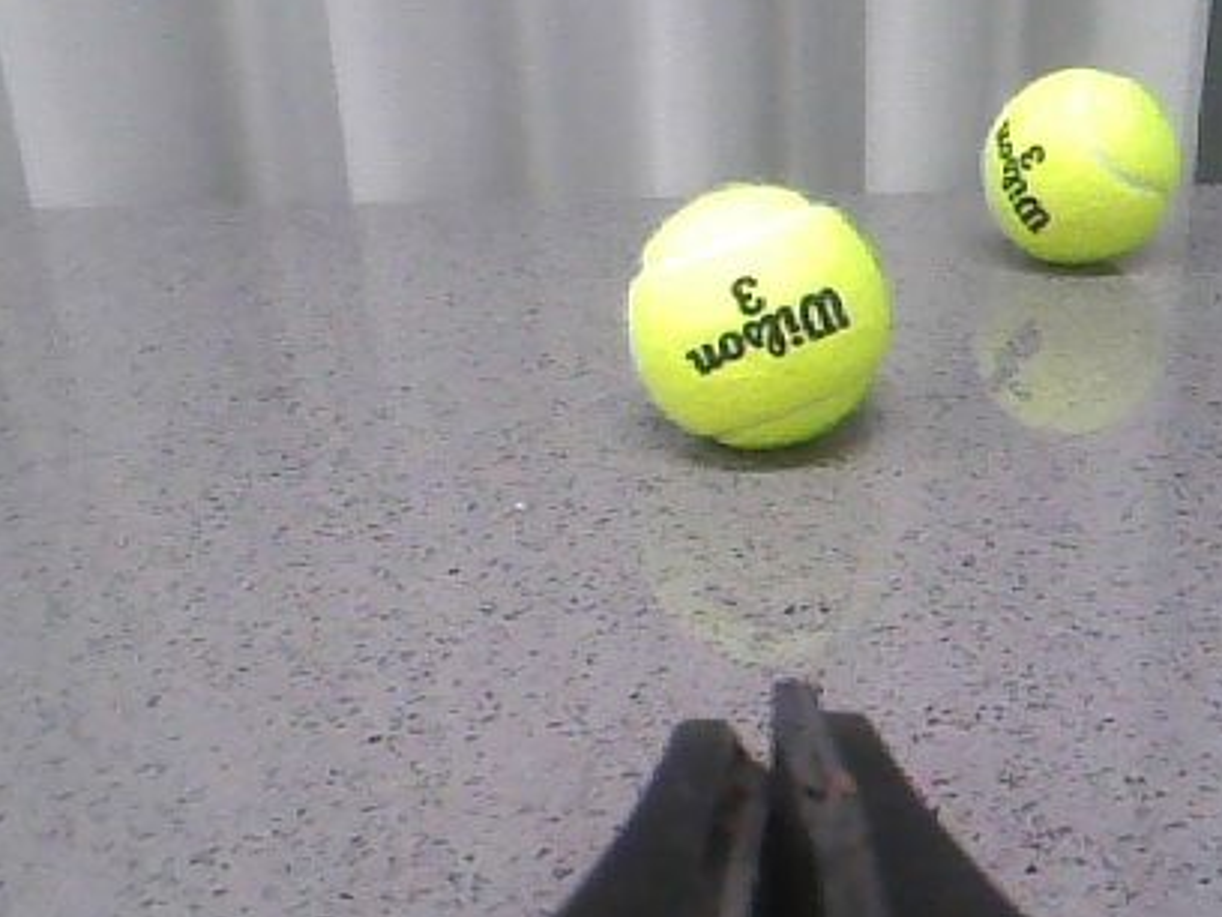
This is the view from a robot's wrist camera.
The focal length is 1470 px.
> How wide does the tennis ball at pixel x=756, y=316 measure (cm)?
6.3
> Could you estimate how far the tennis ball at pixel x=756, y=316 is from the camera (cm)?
34.0
